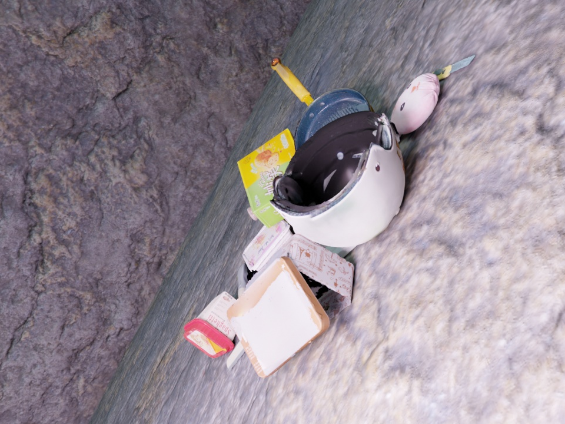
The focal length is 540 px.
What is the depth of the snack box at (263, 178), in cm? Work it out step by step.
Edge pixels: (269, 139), (269, 227)
Actual size ≈ 20.8 cm
Size in pixels = 227 − 139 = 88 px
Depth = focal length × actual size ÷ size in pixels = 540 × 20.8 ÷ 88 = 127.6 cm
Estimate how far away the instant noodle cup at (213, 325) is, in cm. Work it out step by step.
Edge pixels: (217, 295), (217, 357)
Actual size ≈ 15.0 cm
Size in pixels = 357 − 295 = 62 px
Depth = focal length × actual size ÷ size in pixels = 540 × 15.0 ÷ 62 = 130.6 cm
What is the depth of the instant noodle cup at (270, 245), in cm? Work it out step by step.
Edge pixels: (286, 222), (245, 264)
Actual size ≈ 13.9 cm
Size in pixels = √((286 − 245)² + (264 − 222)²) = 59 px
Depth = focal length × actual size ÷ size in pixels = 540 × 13.9 ÷ 59 = 127.2 cm
